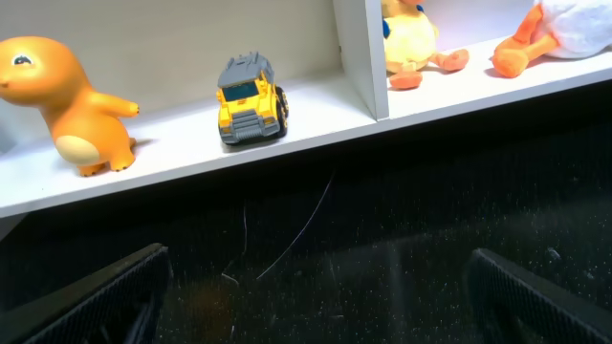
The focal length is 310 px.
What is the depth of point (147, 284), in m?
0.088
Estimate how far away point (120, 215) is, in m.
0.435
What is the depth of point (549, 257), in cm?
24.4
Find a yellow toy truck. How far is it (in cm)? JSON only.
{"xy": [251, 100], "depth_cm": 28.7}
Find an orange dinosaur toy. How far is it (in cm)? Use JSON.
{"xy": [66, 100], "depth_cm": 28.5}
